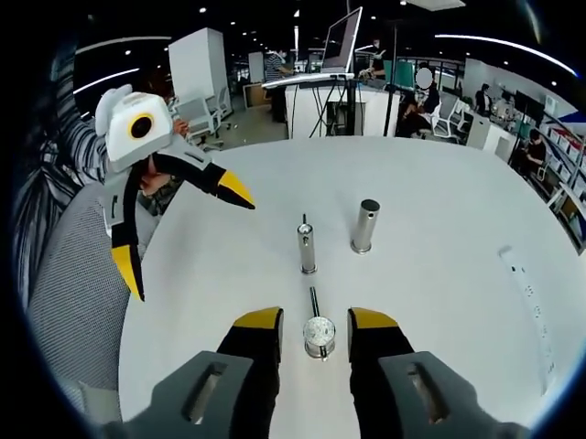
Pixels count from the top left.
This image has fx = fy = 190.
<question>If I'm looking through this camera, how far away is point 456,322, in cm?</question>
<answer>14.0cm</answer>
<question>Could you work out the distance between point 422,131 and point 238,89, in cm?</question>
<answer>431.1cm</answer>
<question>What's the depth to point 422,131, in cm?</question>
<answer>170.8cm</answer>
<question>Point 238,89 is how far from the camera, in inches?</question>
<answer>148.0in</answer>
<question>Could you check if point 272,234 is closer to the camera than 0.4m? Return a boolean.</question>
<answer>True</answer>
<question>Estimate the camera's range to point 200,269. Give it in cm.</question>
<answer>21.2cm</answer>
